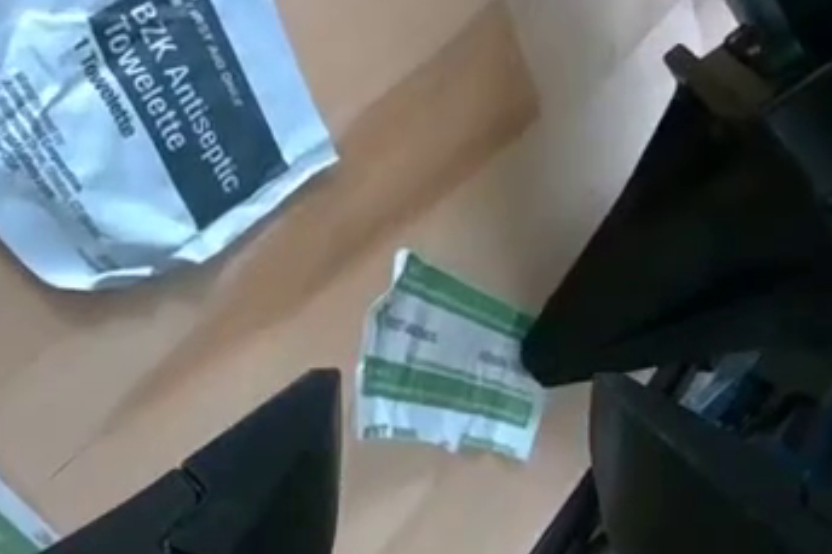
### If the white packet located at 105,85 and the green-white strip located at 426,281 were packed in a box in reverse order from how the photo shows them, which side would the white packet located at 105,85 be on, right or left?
Right.

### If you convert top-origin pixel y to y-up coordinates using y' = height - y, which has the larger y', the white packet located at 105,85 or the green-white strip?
The white packet.

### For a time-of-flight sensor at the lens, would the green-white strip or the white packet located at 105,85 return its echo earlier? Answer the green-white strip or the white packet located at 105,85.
The white packet.

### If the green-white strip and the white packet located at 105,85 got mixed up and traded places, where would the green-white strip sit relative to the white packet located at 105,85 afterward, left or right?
Left.

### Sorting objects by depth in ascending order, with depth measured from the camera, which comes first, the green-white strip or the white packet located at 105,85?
The white packet.

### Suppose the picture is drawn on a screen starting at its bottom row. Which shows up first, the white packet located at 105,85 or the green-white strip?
The green-white strip.

